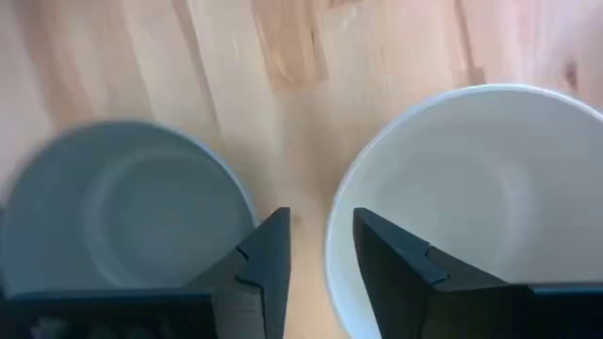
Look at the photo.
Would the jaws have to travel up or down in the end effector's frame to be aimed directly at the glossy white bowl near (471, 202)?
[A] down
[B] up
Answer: A
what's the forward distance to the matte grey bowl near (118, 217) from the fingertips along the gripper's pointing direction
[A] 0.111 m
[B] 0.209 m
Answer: A
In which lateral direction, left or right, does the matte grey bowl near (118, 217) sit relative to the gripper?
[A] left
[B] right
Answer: A
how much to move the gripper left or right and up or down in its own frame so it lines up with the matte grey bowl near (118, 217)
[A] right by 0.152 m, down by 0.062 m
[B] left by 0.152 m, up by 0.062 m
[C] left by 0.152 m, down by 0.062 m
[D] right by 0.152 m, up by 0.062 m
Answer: C
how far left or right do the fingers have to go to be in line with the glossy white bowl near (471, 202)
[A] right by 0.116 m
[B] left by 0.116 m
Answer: A
